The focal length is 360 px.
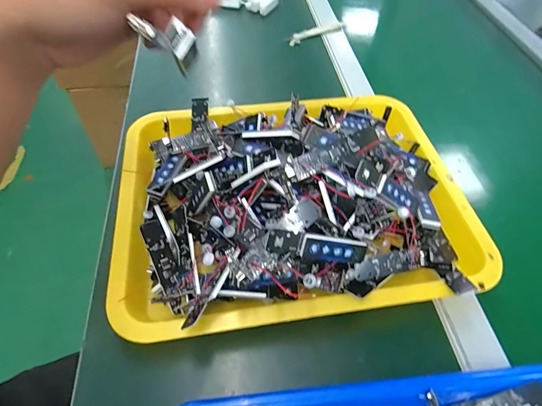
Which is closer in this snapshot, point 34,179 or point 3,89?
point 3,89

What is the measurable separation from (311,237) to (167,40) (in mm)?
159

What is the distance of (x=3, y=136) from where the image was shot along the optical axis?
24.9 centimetres

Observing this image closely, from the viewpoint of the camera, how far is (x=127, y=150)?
0.386m

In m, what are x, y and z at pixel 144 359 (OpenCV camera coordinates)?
(-0.101, 0.125, 0.285)

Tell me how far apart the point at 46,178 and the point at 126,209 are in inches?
56.93

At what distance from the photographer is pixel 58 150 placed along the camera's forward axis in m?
1.494

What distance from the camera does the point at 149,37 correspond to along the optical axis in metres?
0.209

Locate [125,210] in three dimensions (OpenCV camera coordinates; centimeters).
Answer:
(-13.5, 0.7, 33.0)

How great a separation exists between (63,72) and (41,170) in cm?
61.8

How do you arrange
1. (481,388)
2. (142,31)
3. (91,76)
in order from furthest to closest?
1. (91,76)
2. (481,388)
3. (142,31)

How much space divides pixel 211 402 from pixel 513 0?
1290 millimetres

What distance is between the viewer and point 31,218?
1.304 m

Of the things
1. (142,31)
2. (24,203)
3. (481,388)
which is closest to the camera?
(142,31)

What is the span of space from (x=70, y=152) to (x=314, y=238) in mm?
1558

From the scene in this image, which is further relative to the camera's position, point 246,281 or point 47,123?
point 47,123

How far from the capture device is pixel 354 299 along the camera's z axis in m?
0.279

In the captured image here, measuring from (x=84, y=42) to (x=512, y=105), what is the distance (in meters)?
0.696

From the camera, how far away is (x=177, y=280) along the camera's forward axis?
0.290 metres

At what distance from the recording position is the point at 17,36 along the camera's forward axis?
19.9 cm

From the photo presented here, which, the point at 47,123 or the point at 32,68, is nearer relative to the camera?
the point at 32,68

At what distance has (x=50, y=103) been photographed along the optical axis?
136.2 centimetres

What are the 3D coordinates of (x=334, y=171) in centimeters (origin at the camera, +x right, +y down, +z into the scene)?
(5.3, -2.6, 29.6)
